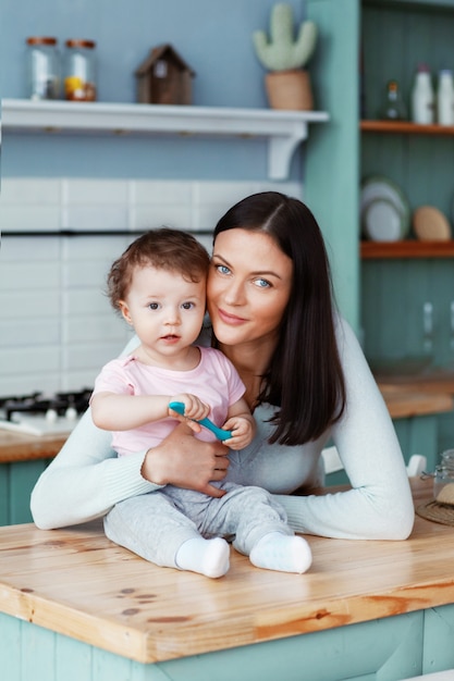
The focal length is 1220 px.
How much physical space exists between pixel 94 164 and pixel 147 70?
1.21 feet

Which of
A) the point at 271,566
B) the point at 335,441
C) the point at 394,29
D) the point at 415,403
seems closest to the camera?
the point at 271,566

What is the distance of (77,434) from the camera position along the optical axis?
211cm

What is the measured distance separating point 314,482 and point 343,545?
1.26ft

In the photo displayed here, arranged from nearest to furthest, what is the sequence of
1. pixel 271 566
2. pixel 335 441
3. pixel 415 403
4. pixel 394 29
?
pixel 271 566, pixel 335 441, pixel 415 403, pixel 394 29

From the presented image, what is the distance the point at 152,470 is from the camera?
1.91 meters

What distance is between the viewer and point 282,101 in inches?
176

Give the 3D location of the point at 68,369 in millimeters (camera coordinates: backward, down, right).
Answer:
(-4156, 98, -540)

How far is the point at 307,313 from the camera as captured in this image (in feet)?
6.86

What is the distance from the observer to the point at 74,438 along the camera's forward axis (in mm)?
2111

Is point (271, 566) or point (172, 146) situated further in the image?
point (172, 146)

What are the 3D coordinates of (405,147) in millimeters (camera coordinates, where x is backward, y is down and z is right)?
(-5000, -790, 730)

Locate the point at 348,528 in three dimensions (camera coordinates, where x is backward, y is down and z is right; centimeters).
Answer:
(-205, 32, 20)

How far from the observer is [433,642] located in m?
1.81

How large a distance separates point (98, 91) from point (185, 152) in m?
0.42

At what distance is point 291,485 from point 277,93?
99.3 inches

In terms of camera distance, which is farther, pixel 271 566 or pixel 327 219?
pixel 327 219

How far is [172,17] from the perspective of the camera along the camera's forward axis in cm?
432

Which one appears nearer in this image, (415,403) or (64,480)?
(64,480)

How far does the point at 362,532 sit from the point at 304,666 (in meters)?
0.44

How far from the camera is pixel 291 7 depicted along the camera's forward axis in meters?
4.59

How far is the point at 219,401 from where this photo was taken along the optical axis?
201 cm

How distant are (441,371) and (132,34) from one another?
5.64 feet
